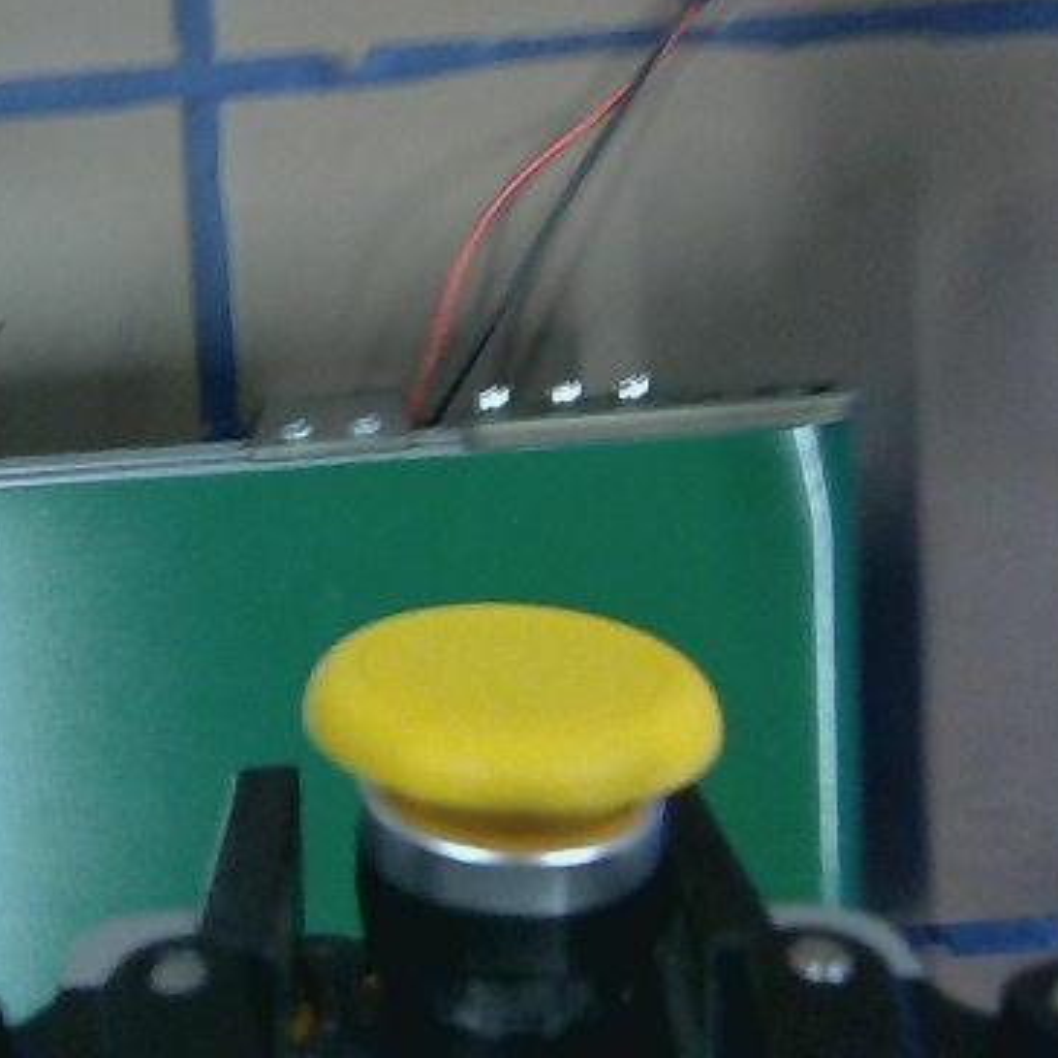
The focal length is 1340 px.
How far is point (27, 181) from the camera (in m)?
0.337
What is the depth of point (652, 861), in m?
0.134
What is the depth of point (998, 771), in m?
0.354
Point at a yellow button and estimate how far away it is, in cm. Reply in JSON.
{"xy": [507, 722], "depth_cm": 13.4}
